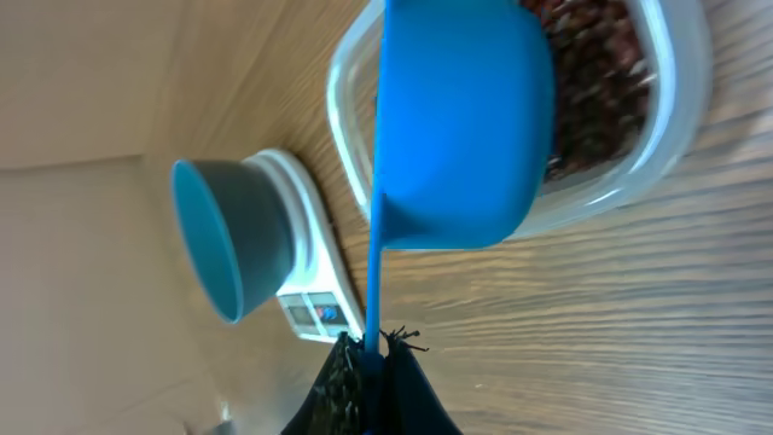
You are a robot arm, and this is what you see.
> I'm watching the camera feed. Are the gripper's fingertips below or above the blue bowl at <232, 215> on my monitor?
below
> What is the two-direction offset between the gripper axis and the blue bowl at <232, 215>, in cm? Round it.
left by 13 centimeters and down by 6 centimeters
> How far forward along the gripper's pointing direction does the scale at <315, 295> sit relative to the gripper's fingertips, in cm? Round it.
~27 centimeters
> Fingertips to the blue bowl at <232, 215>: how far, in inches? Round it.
~10 inches
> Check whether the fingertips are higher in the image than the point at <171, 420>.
yes
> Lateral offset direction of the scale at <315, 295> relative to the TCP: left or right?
left
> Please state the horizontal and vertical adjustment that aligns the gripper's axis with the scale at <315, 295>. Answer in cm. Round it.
left by 7 centimeters and down by 18 centimeters
